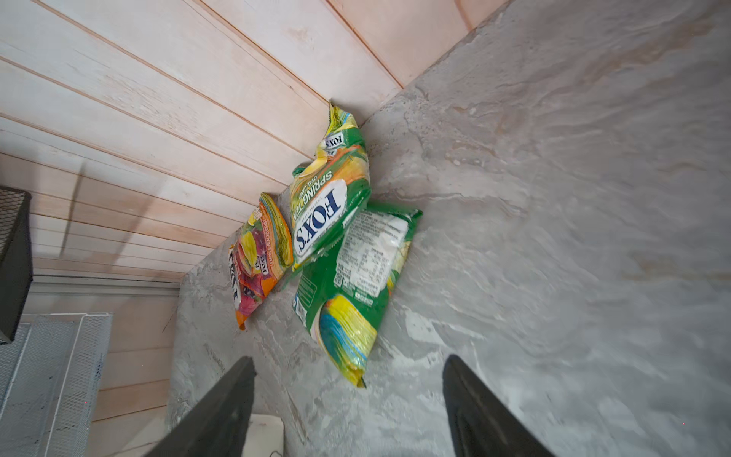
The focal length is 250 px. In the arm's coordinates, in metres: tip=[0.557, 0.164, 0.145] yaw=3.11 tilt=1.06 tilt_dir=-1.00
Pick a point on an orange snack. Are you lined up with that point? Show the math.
Orange snack: at (257, 261)
Spot straight below the gripper: (344, 369)
Offset right in the picture ≈ -0.258 m
Offset up in the picture ≈ 0.087 m
Picture right, in the arm's axes = (cos(yaw), sin(yaw)) = (cos(3.11), sin(3.11)) = (-1.000, 0.032)
Picture up, in the arm's axes = (-sin(yaw), cos(yaw)) = (-0.032, -1.000)
Move = offset right · picture right + offset up · picture up = -0.258 · (-1.000, 0.032) + 0.087 · (-0.032, -1.000) = (0.255, -0.095) m
Target = tip + move = (0.557, 0.164) + (0.255, -0.095) = (0.812, 0.069) m
Distance to move = √(0.255² + (-0.095)²) = 0.272 m
Lined up (within 0.02 m)? 0.272 ≥ 0.02, so no
